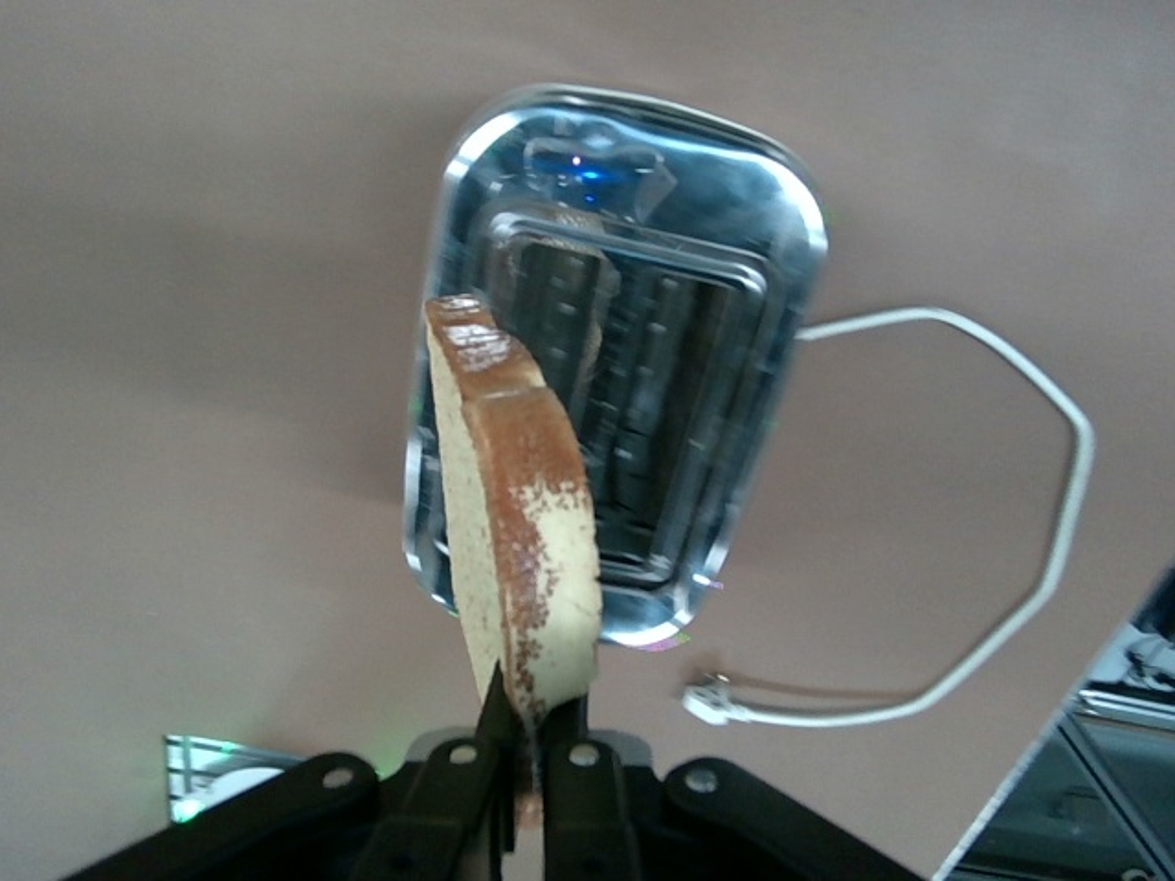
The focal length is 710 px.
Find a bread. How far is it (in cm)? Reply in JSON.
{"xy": [520, 522], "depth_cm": 12.2}
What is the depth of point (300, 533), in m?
0.547
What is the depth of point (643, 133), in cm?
25.4
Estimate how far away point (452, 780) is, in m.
0.110
